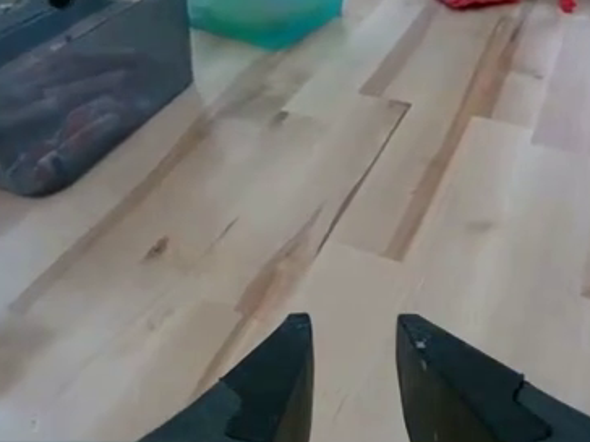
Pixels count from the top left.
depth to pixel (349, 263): 277 mm
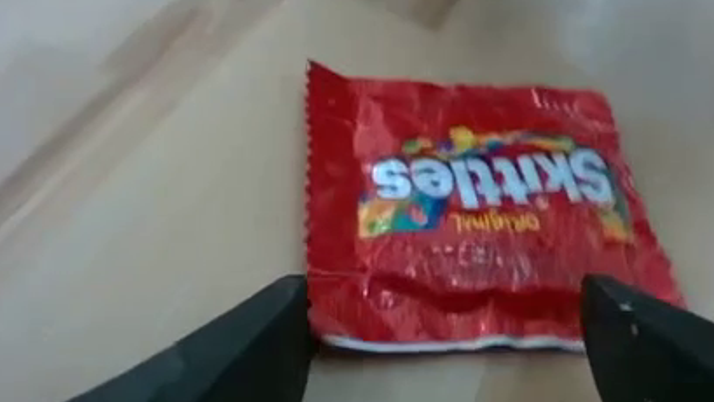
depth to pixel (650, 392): 79 mm
